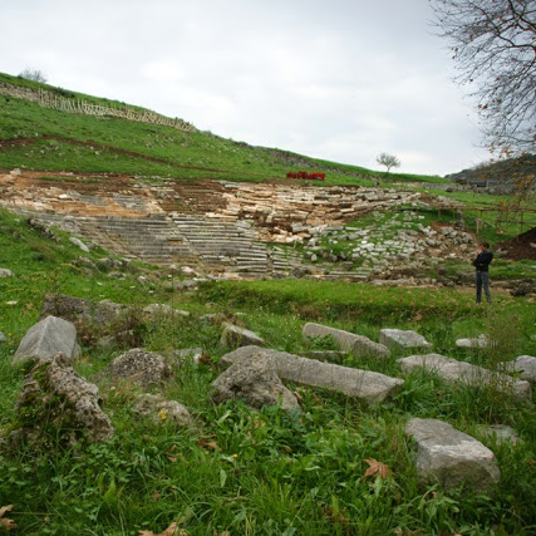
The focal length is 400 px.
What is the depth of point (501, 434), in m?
3.588
